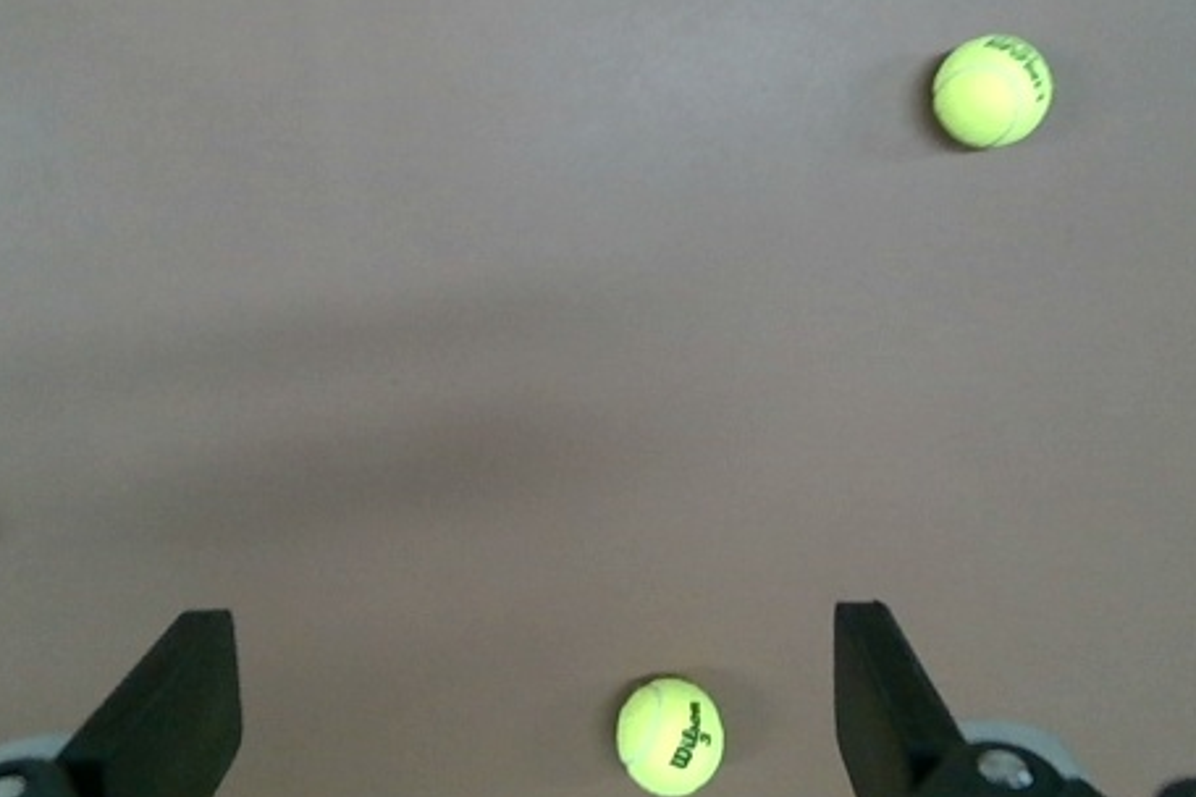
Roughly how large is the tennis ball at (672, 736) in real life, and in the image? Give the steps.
Physical span ≈ 6.6 cm
Opposite edges: (617, 736), (722, 736)
Apparent span = 722 - 617 = 105 px
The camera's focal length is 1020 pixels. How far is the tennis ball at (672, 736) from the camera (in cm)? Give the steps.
Distance from the camera = focal length · physical span / apparent span = 1020 · 6.6 / 105 = 64.1 cm
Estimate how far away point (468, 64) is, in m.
0.64
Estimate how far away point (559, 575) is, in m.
0.67
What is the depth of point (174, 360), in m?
0.65
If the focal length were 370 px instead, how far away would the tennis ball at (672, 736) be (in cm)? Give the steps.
Distance from the camera = focal length · physical span / apparent span = 370 · 6.6 / 105 = 23.3 cm
